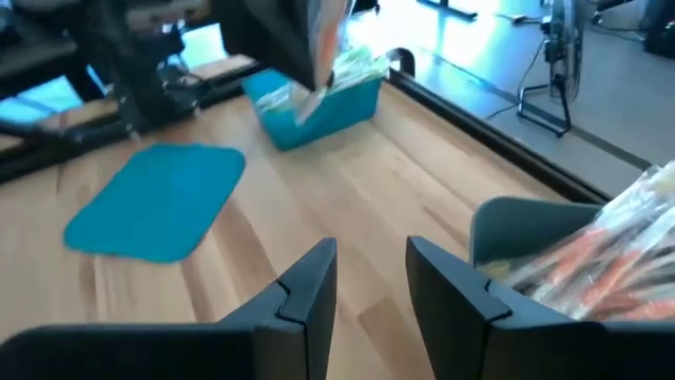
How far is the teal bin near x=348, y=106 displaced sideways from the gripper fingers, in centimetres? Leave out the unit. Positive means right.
-0.6
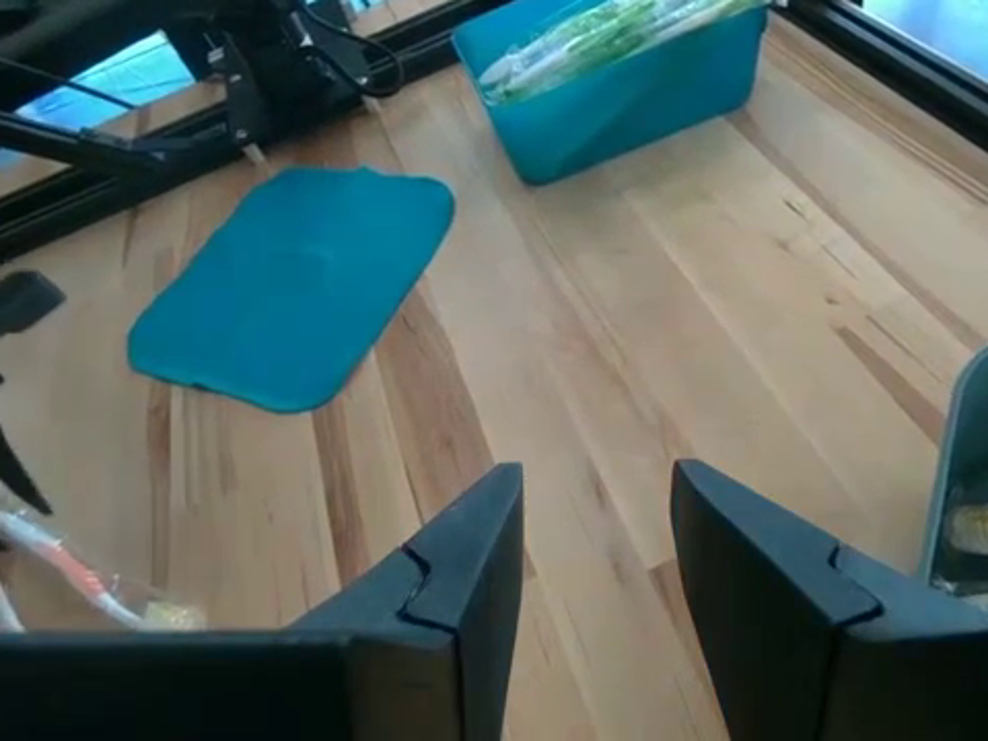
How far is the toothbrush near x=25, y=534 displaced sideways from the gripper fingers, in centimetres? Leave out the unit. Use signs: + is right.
-30.0
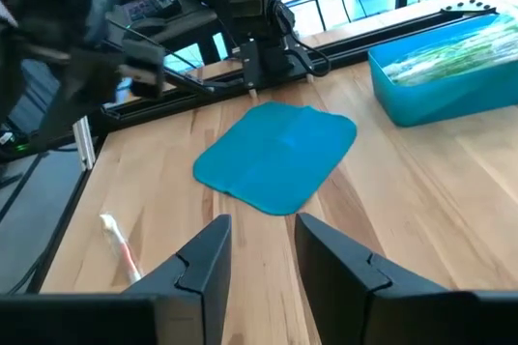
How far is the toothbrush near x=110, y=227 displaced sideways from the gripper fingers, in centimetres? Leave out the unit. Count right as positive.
-18.6
